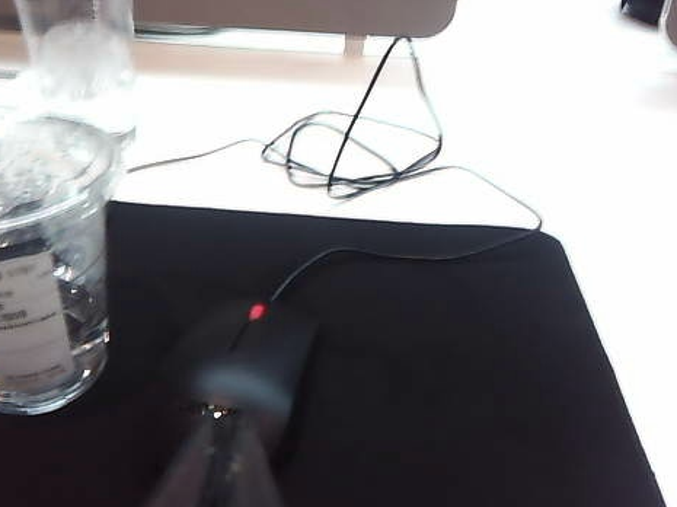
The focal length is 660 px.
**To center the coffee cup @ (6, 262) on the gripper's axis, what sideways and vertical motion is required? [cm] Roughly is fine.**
left by 10, down by 7

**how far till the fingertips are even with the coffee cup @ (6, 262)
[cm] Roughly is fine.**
13

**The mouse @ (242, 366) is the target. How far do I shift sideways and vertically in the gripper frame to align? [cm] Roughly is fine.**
left by 1, down by 13

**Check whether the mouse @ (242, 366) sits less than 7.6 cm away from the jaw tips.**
no

